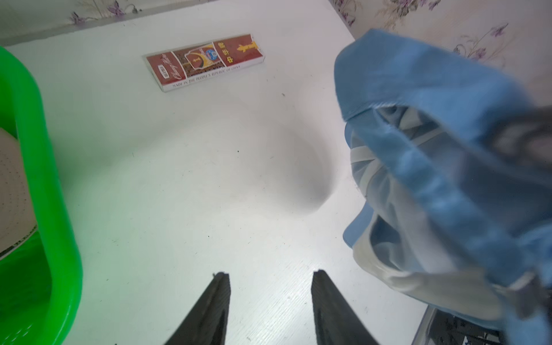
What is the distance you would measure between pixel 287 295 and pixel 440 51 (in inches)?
12.16

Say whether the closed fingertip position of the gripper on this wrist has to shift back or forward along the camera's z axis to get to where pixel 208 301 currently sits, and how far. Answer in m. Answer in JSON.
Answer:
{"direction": "back", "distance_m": 0.022}

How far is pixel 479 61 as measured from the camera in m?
0.441

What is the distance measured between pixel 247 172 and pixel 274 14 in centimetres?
34.1

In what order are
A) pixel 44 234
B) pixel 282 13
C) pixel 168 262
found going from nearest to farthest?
pixel 44 234, pixel 168 262, pixel 282 13

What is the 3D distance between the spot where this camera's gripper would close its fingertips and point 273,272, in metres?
0.217

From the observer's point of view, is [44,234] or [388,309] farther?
[388,309]

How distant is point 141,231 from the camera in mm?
244

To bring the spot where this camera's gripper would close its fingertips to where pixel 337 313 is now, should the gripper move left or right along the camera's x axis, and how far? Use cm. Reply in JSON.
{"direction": "right", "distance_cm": 2.2}

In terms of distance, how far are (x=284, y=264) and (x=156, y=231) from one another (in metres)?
0.187

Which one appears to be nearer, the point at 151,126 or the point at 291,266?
the point at 151,126

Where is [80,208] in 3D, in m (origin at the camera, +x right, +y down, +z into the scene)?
(-0.227, 0.042, 0.228)

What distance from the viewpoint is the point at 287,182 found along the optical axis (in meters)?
0.335

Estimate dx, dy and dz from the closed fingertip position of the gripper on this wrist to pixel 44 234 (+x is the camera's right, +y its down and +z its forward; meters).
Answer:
(-0.171, -0.005, 0.050)

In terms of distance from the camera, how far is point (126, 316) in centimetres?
22.1

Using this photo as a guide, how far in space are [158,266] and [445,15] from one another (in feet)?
2.385

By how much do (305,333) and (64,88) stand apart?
457 mm

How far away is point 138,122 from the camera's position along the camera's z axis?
0.272 metres

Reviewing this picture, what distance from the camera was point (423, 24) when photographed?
475mm

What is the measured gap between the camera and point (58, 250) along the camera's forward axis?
0.477 feet

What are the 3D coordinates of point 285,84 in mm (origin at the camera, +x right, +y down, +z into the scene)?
(26, -160, 385)

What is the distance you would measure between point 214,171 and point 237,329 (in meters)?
0.205

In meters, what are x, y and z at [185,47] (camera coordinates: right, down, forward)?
(-0.144, -0.190, 0.319)

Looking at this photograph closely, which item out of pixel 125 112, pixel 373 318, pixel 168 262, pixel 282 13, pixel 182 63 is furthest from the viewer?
pixel 282 13

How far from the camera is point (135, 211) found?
247 mm

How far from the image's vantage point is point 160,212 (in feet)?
0.842

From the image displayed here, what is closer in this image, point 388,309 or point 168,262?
point 168,262
